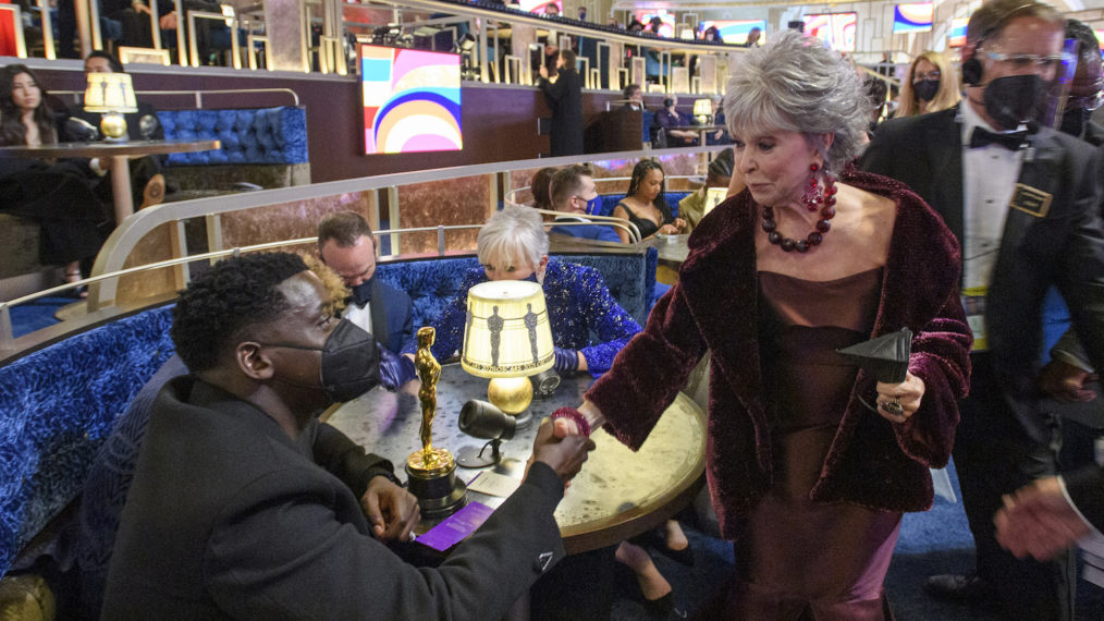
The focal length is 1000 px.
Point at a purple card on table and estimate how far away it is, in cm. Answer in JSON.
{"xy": [456, 526], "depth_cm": 187.3}
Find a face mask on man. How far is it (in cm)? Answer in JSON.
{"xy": [345, 362], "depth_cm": 158.6}
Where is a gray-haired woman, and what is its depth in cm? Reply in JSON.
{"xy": [792, 337], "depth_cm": 183.4}
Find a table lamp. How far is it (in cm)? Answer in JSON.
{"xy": [507, 341], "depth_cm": 215.0}
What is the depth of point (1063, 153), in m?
2.01
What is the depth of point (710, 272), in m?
1.87
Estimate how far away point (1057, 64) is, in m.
1.98
